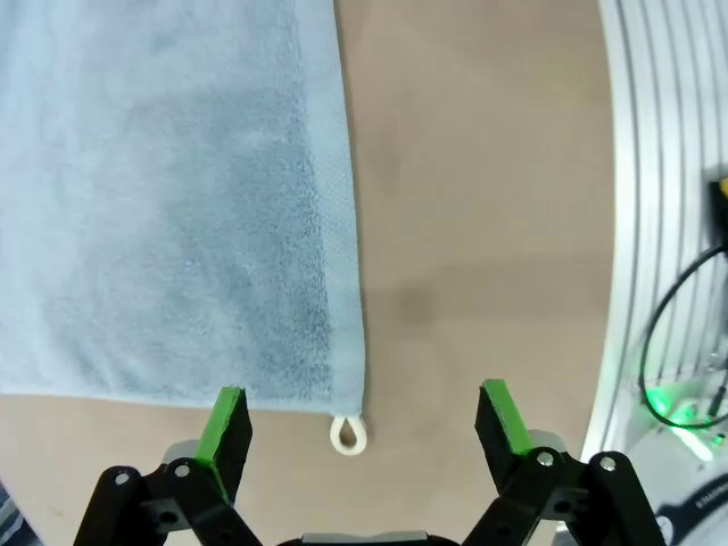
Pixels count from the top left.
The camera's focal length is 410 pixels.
Measured in 3D, the distance from the spot at pixel 284,190 to the spot at pixel 408,164 is 62 mm.
The spot at pixel 408,164 has a depth from the camera of 192 mm.
The distance of the spot at pixel 201,250 from the spot at pixel 156,241 is about 29 mm.
From the camera's viewpoint, the closer of the spot at pixel 503,112 and the spot at pixel 156,241 is the spot at pixel 503,112.
